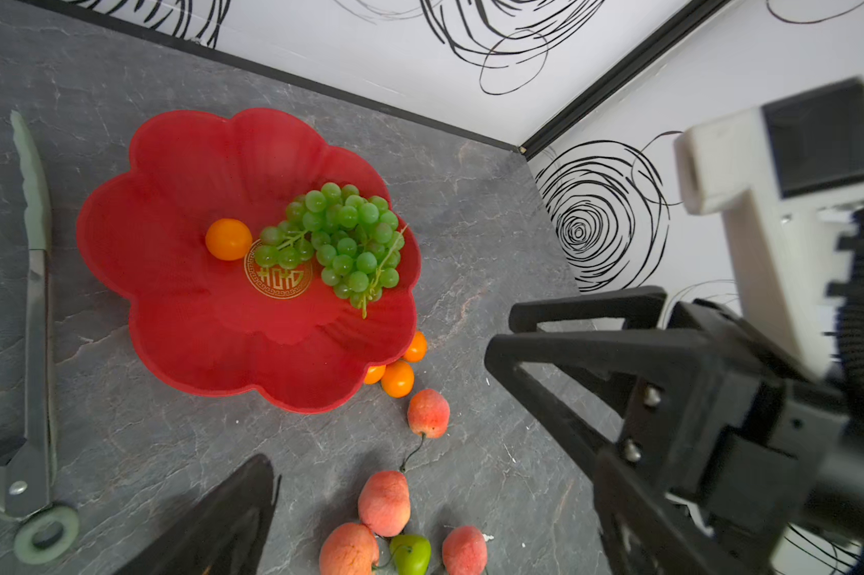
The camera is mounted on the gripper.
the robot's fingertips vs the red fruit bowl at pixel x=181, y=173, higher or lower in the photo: Lower.
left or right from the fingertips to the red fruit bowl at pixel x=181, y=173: Left.
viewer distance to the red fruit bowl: 275 mm.
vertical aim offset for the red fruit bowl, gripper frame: 30 mm up.
